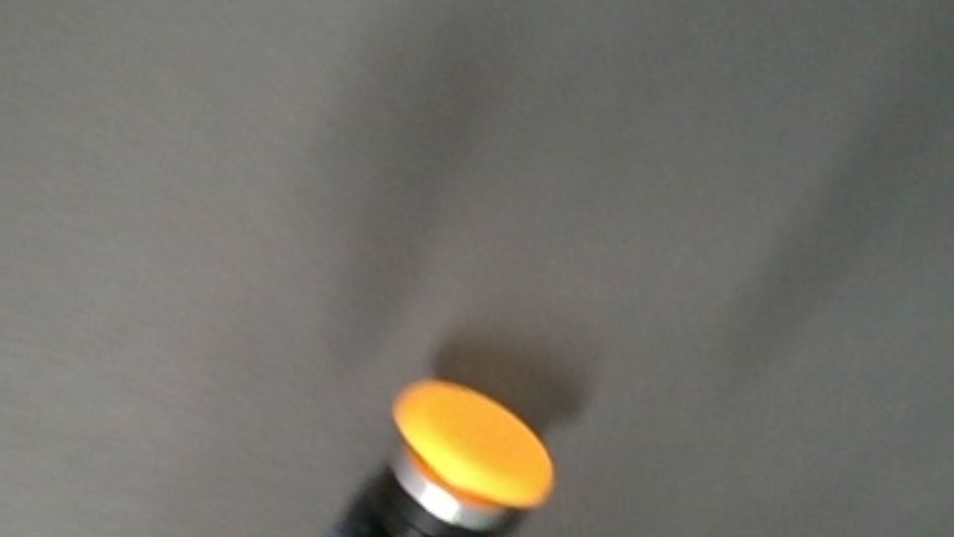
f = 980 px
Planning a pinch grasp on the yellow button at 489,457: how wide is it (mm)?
40 millimeters
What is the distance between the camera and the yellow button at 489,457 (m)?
0.221 meters
